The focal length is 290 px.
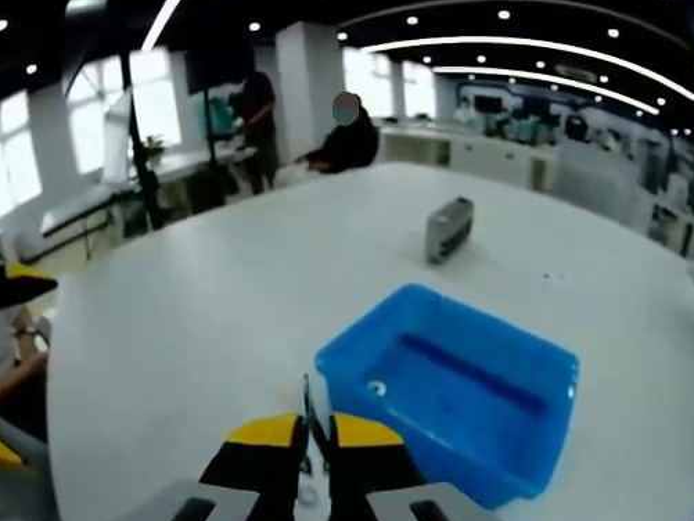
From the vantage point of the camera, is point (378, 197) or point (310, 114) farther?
point (310, 114)

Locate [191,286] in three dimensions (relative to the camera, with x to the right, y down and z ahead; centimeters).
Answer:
(-21.4, 3.5, 36.3)

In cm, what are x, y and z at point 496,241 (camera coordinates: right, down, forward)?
(26.4, -3.4, 46.5)

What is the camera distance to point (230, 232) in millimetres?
529

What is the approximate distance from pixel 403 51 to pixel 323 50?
93.92 inches

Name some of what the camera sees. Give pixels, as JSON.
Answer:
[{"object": "small ring", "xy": [377, 390]}, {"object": "tweezers", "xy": [309, 402]}]

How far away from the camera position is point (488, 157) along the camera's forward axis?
7.041 ft

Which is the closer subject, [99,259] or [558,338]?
[558,338]

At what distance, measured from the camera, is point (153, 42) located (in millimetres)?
2193

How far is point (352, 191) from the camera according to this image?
73.2cm

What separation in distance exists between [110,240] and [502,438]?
2.12m

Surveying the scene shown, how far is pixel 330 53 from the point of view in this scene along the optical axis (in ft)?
9.56

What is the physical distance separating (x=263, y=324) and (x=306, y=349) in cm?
6.1

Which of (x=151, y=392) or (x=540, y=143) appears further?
(x=540, y=143)

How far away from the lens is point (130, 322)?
288 millimetres

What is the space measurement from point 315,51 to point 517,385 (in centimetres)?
362.3

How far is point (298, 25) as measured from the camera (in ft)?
8.23

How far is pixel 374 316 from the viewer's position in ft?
0.75
